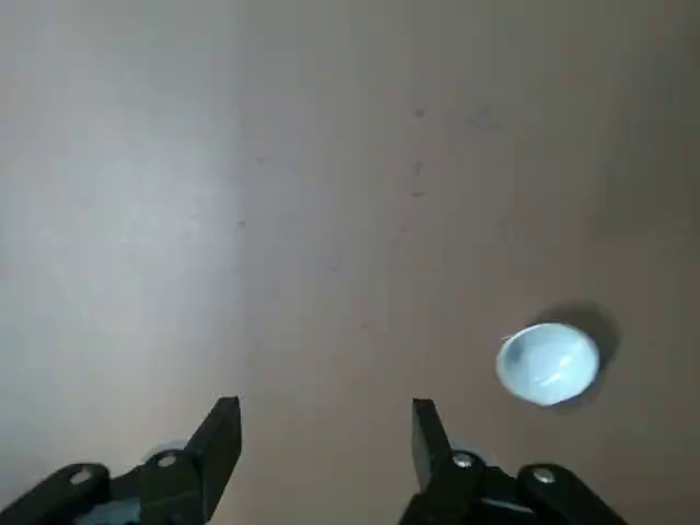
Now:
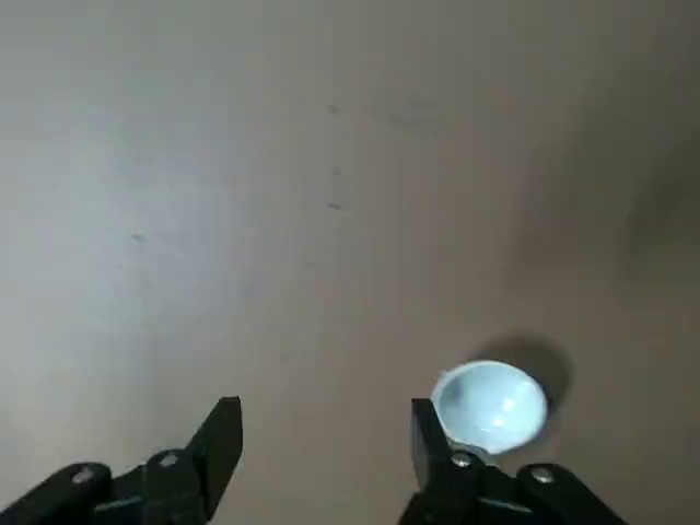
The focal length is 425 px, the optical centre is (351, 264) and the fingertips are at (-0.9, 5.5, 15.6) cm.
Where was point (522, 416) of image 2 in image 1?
[577, 370]
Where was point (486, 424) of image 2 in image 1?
[544, 379]
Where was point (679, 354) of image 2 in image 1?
out of view
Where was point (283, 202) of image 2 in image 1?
[370, 194]
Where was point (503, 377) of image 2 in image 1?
[562, 337]
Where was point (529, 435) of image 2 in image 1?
[582, 387]
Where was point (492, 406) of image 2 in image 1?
[551, 362]
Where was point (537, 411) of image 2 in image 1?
[590, 366]
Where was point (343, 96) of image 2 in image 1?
[427, 102]
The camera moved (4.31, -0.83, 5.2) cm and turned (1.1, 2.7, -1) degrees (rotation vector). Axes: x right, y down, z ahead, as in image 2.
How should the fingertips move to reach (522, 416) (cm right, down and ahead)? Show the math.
Match in image 1: (577, 370)
Lens distortion: small
Without the rotation = (577, 370) rotated by (-1.1, -2.7, 1) degrees = (551, 380)
Disparity in y = 380 - 416 = -36 px
Pixels from centre = 380 - 264 = 116 px
Depth = (focal length * move down - pixels from centre * move ahead) / disparity = (425 * (-0.83) - 116 * 5.2) / (-36) = (-352.75 - 603.2) / (-36) = -955.95 / (-36) = 26.6 cm
Right of the camera = (x - centre x) * depth / focal length = (522 - 351) * 26.6 / 425 = 10.7 cm
Down from the camera = (y - centre y) * depth / focal length = (416 - 264) * 26.6 / 425 = 9.5 cm
From the fingertips = (right, down, depth) - fingertips = (10.7, 9.5, 26.6) - (-0.9, 5.5, 15.6) = (11.6, 4.0, 11.0) cm
Between the fingers? no
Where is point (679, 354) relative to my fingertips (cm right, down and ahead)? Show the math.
Match in image 1: out of view, so can't triangulate
Depth ≈ 25.0 cm
Right of the camera ≈ 19.5 cm
Down from the camera ≈ 5.4 cm
From the fingertips = (right, down, depth) - fingertips = (19.5, 5.4, 25.0) - (-0.9, 5.5, 15.6) = (20.4, -0.1, 9.4) cm
Between the fingers? no
